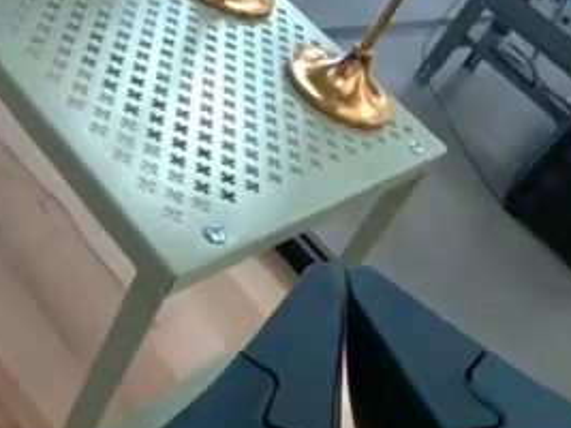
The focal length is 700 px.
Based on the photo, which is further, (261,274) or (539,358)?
(539,358)

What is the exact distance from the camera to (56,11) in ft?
1.046

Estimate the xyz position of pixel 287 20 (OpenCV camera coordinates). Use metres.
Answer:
(0.001, -0.122, 0.435)

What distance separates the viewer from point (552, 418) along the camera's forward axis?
6.2 centimetres

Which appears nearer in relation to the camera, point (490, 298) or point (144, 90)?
point (144, 90)

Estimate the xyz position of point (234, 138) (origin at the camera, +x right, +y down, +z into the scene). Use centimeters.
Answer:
(-2.3, -3.5, 31.7)

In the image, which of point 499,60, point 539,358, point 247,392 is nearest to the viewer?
point 247,392

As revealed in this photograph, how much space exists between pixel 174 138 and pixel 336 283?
0.690 feet

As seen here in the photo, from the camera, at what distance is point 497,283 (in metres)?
2.267

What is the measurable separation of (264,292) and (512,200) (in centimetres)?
233.3

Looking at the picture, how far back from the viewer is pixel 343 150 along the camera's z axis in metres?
0.356

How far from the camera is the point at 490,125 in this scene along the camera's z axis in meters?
3.112

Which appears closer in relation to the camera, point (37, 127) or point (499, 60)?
point (37, 127)

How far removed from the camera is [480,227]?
2.457 metres

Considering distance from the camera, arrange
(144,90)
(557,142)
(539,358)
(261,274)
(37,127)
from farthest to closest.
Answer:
(557,142), (539,358), (261,274), (144,90), (37,127)

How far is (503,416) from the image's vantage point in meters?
0.063

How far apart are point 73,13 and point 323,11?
289.5 centimetres

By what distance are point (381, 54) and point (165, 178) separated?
292.0cm

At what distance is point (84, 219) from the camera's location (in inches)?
17.62

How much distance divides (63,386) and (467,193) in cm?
237.1

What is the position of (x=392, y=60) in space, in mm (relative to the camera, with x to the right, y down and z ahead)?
(476, -682, 3077)

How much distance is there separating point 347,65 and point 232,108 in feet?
0.278

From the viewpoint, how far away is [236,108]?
33.6 centimetres
